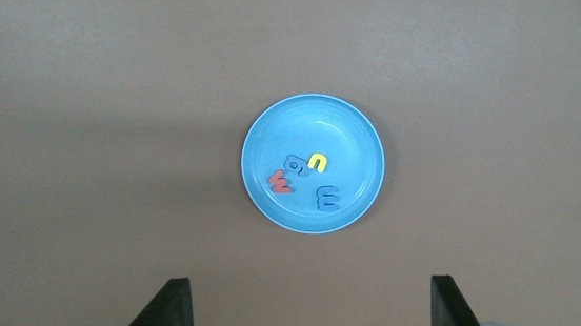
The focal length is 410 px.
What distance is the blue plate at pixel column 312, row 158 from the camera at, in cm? 58.0
